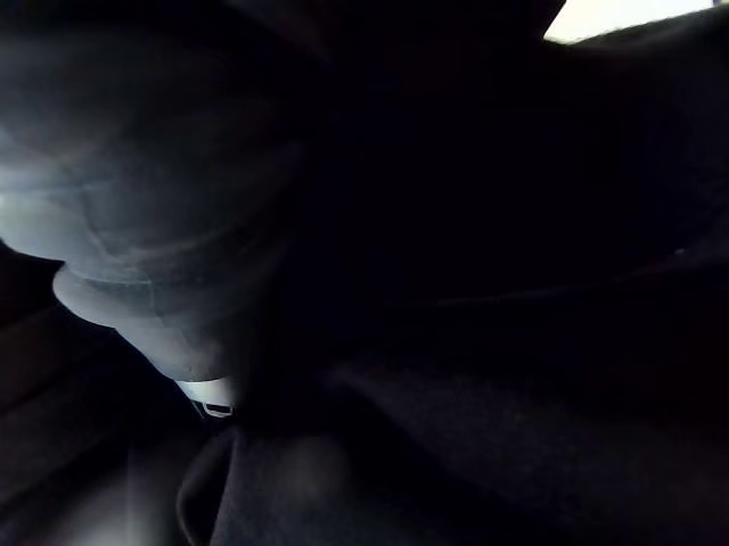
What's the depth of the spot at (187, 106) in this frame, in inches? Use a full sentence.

The range from the camera to the spot at (187, 106) is 1.9 inches.

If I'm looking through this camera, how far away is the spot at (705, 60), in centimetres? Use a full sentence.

Along the camera's viewing axis, the spot at (705, 60) is 7.9 centimetres out.

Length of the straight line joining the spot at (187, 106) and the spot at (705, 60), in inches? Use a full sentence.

Taking depth into account, the spot at (187, 106) and the spot at (705, 60) are 4.5 inches apart.

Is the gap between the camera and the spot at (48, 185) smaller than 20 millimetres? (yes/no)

no

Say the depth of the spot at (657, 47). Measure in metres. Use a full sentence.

The range from the camera to the spot at (657, 47) is 0.082 metres.

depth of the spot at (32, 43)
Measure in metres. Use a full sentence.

The range from the camera to the spot at (32, 43) is 0.036 metres.

